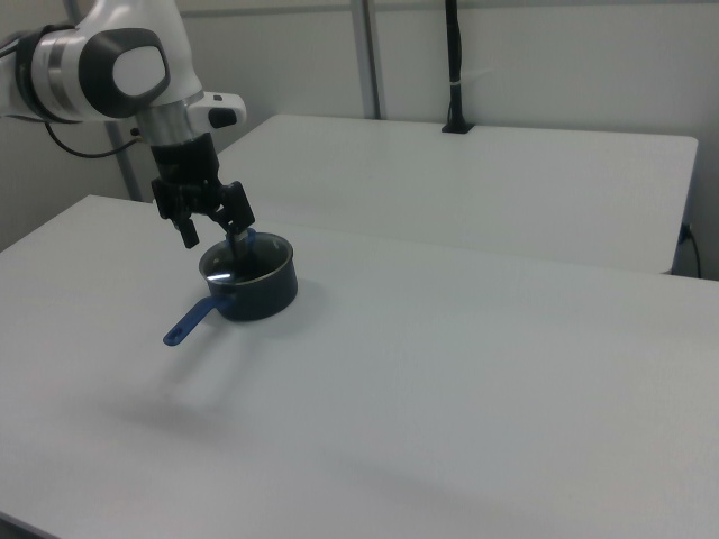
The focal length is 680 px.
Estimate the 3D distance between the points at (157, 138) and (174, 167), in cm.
4.2
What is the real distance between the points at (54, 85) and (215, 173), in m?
0.217
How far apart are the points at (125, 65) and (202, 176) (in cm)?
18.0
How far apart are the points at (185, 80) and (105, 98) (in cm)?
12.3
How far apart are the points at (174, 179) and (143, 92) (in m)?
0.142
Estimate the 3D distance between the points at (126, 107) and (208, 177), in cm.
15.6
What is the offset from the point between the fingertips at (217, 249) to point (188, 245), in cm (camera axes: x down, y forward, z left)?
-0.7, 1.3, 4.3
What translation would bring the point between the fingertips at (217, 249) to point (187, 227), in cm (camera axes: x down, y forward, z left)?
-3.1, 0.7, 4.3
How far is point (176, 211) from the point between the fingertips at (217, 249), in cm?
7.4
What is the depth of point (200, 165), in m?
0.841
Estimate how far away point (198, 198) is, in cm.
86.8
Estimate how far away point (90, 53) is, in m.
0.683
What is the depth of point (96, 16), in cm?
71.6
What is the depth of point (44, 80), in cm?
70.7
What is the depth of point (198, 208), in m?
0.890
